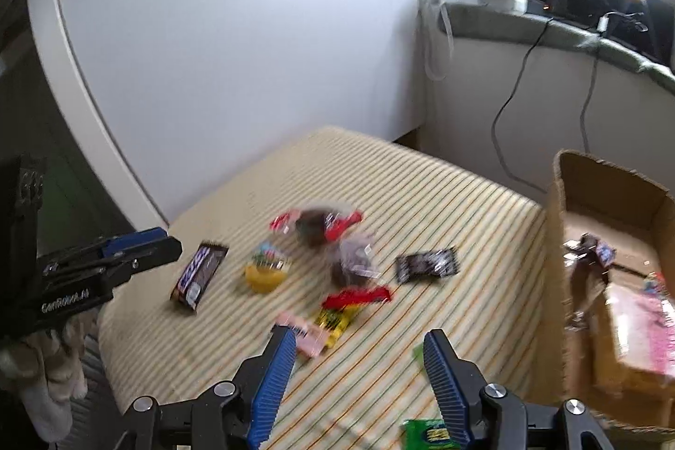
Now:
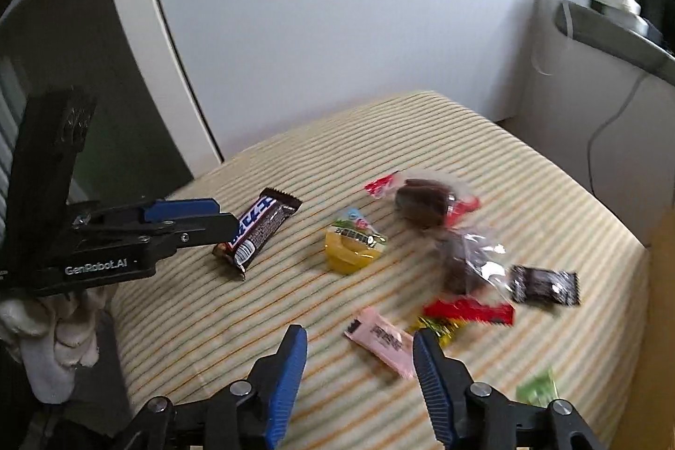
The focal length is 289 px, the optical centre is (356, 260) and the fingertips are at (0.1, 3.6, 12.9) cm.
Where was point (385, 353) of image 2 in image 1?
[298, 342]
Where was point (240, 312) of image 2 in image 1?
[197, 337]
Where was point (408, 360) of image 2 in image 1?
[312, 343]
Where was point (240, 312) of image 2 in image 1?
[197, 336]
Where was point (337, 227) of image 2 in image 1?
[253, 260]
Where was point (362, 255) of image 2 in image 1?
[273, 276]
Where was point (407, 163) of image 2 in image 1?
[307, 197]
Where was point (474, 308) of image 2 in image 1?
[357, 295]
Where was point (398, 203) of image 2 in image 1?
[299, 231]
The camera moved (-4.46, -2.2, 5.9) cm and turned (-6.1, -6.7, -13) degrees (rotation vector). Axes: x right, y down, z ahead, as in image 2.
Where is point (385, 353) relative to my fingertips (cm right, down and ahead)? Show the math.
Match in image 1: (298, 342)
Lens distortion: too large to triangulate
Estimated depth ≈ 15.2 cm
Right of the camera ≈ 1.6 cm
Down from the camera ≈ 5.1 cm
Offset = (right, down, depth) - fingertips = (1.6, 5.1, 15.2) - (0.1, 3.6, 12.9) = (1.5, 1.5, 2.3) cm
Between the fingers? no
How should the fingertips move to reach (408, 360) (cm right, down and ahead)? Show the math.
Match in image 1: (312, 343)
Lens distortion: small
Without the rotation = (312, 343) rotated by (6.1, 6.7, 13) degrees = (333, 302)
Disparity in x = 333 - 408 = -75 px
Pixels from centre = 333 - 356 = -23 px
Depth = (focal length · move right - pixels from centre · move ahead) / disparity = (289 · (-4.46) - (-23) · 5.9) / (-75) = (-1288.94 - (-135.7)) / (-75) = -1153.24 / (-75) = 15.4 cm
Right of the camera ≈ 2.9 cm
Down from the camera ≈ 5.6 cm
Offset = (right, down, depth) - fingertips = (2.9, 5.6, 15.4) - (0.1, 3.6, 12.9) = (2.8, 2.0, 2.5) cm
Between the fingers? no
